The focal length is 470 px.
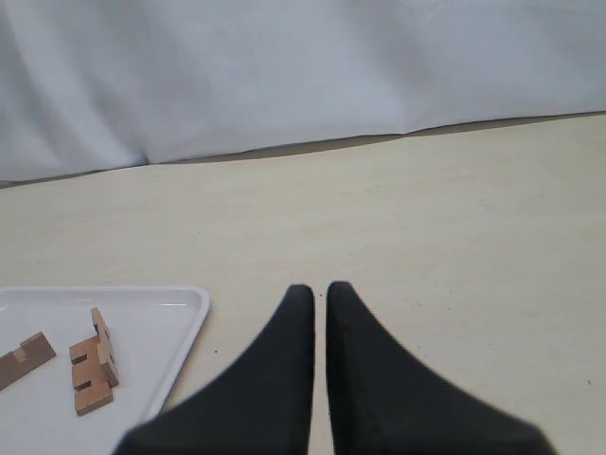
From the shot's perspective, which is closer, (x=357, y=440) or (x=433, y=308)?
(x=357, y=440)

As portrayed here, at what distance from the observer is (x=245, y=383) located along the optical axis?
0.071 m

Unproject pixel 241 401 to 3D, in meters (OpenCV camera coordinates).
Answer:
(-0.008, 0.027, 0.065)

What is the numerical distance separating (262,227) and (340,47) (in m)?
0.258

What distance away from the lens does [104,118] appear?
2.246ft

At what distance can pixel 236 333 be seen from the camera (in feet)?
1.305

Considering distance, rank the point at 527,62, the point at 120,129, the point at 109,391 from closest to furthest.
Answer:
1. the point at 109,391
2. the point at 527,62
3. the point at 120,129

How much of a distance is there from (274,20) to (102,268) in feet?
1.176

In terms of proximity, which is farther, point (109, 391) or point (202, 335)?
point (202, 335)

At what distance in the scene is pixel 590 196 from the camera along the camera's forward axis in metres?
0.485

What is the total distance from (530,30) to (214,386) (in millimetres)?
639

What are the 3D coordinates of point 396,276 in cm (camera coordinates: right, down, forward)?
(8.6, 6.2, 42.5)

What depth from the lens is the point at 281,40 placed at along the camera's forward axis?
59.9 centimetres

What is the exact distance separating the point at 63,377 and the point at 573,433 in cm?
37.3

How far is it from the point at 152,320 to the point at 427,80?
45.0 cm

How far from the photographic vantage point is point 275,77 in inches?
24.64

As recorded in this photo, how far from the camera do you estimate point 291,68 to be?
61.9 centimetres

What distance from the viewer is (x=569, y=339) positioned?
0.338 meters

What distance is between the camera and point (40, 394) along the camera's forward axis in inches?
14.73

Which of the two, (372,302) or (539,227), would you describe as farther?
(539,227)

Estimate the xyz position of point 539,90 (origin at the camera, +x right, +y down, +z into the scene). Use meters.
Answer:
(0.313, -0.156, 0.622)

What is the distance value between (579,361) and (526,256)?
0.385 ft

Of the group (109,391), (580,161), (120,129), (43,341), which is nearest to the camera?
(109,391)
